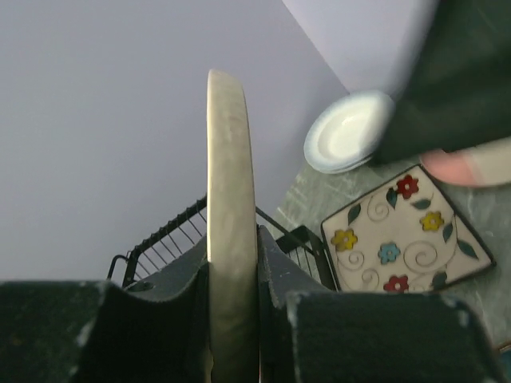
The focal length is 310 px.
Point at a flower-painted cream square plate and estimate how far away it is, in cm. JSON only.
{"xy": [400, 239], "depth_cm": 49.3}
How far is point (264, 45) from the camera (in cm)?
66.5
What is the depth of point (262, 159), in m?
0.72
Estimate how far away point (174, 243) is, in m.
0.64
